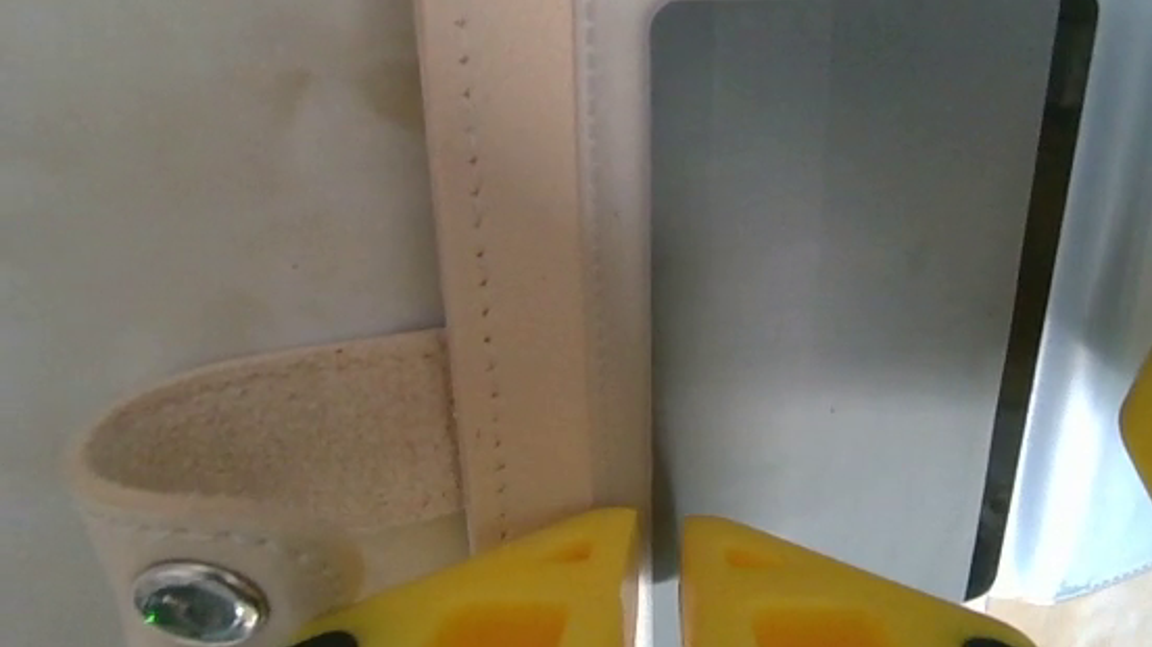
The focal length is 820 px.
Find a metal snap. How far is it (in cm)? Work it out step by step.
Pixel: (199, 608)
Edge pixels: (134, 604), (268, 604)
Span in the image = 268 − 134 = 134 px
Real span ≈ 1.2 cm
Distance from the camera = focal length × real span ÷ span in the image = 820 × 1.2 ÷ 134 = 7.3 cm
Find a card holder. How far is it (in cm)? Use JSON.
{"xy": [504, 161], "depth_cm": 7.6}
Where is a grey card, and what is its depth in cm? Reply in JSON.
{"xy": [835, 286], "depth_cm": 9.2}
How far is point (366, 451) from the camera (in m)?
0.083
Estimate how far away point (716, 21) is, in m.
0.078
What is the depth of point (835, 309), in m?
0.093
